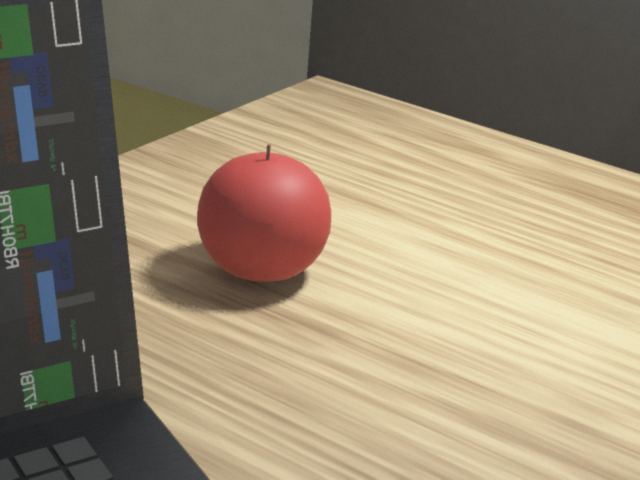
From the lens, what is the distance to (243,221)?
28.42 inches

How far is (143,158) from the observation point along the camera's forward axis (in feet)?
3.035

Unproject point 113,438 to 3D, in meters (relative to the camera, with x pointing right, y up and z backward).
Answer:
(-0.101, -0.097, -0.592)

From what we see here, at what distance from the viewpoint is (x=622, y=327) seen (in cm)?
75.1

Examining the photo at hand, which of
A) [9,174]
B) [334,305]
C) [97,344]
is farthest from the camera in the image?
[334,305]

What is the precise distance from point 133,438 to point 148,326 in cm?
12.6

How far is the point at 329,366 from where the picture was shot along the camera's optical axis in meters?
0.686

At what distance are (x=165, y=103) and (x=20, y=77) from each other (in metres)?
2.712

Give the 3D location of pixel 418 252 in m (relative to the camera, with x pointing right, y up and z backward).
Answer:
(0.067, -0.008, -0.820)

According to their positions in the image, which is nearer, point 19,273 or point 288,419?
point 19,273

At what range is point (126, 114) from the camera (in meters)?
3.152

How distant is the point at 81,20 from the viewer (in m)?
0.572

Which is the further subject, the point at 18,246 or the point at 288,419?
the point at 288,419

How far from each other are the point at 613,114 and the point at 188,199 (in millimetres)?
350

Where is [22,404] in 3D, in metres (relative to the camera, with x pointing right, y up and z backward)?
(-0.145, -0.080, -0.591)

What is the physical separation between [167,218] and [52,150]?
264mm

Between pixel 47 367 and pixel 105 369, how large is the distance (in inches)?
1.21

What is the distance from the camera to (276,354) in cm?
69.3

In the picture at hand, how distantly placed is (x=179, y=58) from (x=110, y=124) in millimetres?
2690

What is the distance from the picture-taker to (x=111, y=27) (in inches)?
130.87

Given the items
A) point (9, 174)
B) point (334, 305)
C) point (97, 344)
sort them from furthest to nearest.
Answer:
1. point (334, 305)
2. point (97, 344)
3. point (9, 174)

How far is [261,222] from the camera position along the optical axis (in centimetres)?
72.0

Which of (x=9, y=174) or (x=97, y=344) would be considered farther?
(x=97, y=344)
